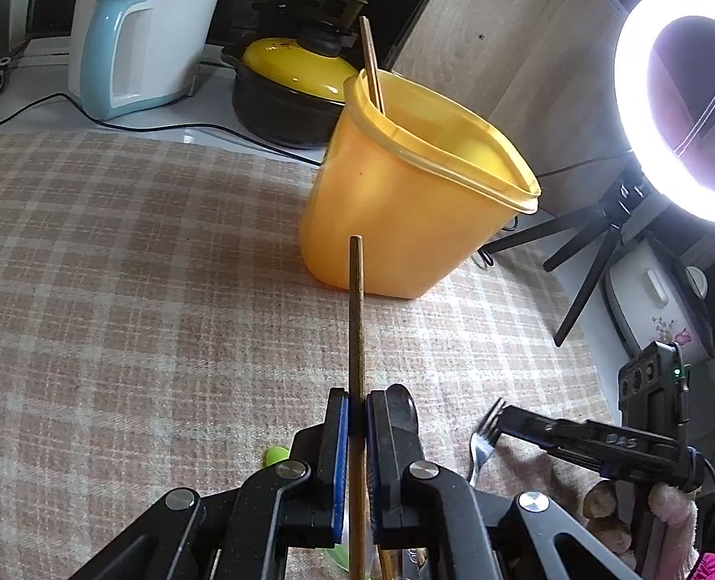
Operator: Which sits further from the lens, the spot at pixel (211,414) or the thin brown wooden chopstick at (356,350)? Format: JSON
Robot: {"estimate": "spot at pixel (211,414)"}
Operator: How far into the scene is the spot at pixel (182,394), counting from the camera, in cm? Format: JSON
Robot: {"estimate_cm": 18.4}
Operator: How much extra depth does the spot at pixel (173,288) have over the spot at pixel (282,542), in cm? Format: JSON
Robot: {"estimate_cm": 15.9}
